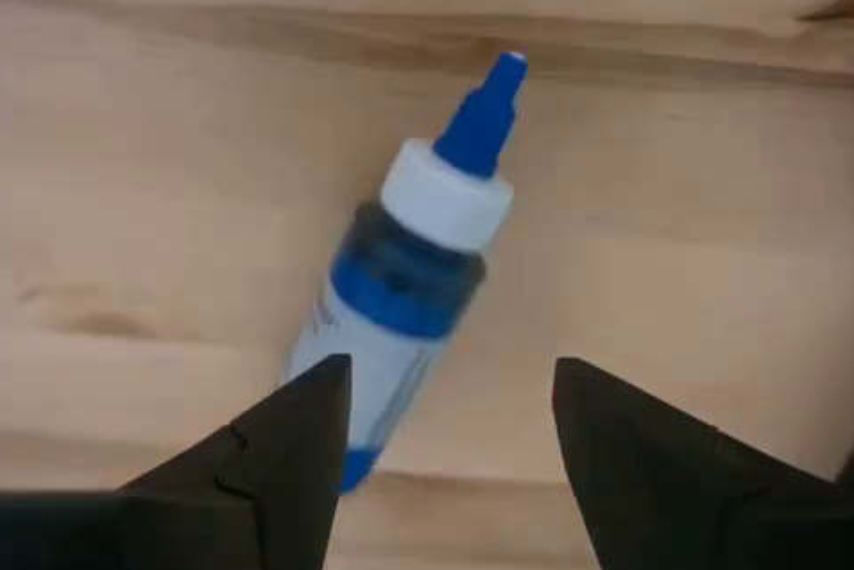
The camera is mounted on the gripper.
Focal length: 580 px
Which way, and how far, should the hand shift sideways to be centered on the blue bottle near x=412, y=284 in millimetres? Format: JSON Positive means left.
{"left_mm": 10}

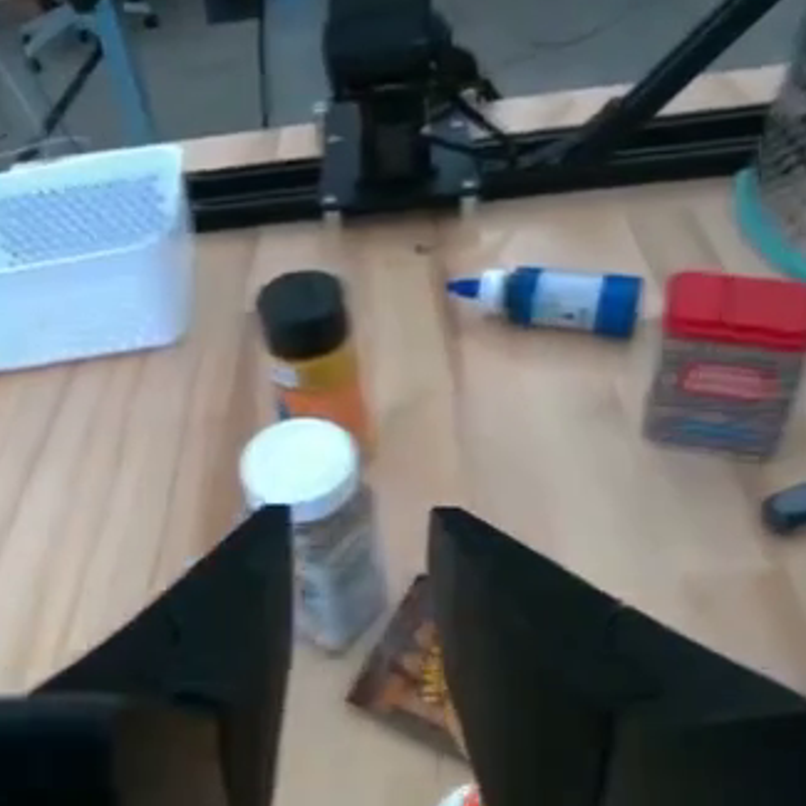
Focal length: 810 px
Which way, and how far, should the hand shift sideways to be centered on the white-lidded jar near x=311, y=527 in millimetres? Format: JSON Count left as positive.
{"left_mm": 4}

